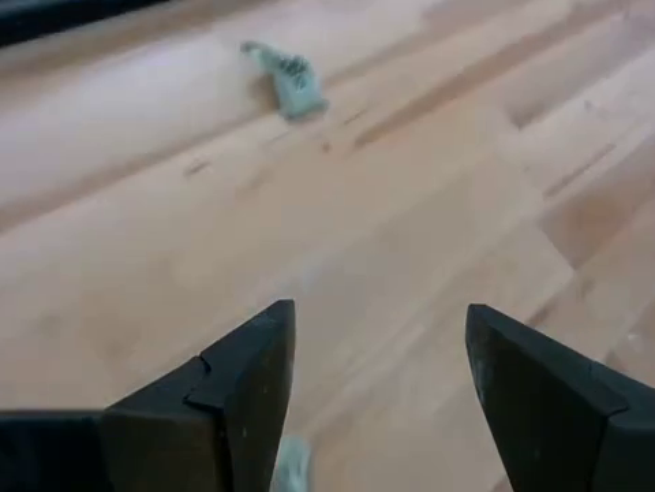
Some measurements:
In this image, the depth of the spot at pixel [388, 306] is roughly 22.9 cm.
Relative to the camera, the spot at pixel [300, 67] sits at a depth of 26.1 cm.
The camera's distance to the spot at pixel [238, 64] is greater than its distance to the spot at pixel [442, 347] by 4.4 cm.
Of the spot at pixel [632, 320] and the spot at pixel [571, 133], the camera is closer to the spot at pixel [632, 320].
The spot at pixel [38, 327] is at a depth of 19.1 cm.
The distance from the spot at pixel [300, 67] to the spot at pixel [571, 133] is 20.0 cm.
